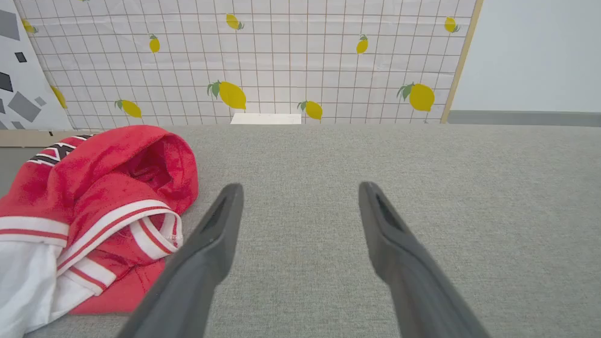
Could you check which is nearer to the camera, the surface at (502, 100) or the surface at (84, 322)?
The surface at (84, 322) is nearer.

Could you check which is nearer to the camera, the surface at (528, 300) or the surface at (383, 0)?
The surface at (528, 300) is nearer.

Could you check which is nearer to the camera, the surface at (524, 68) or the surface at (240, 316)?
The surface at (240, 316) is nearer.

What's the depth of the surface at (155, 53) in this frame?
78.8cm or so.

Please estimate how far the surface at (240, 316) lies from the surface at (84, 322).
They're about 10.9cm apart.

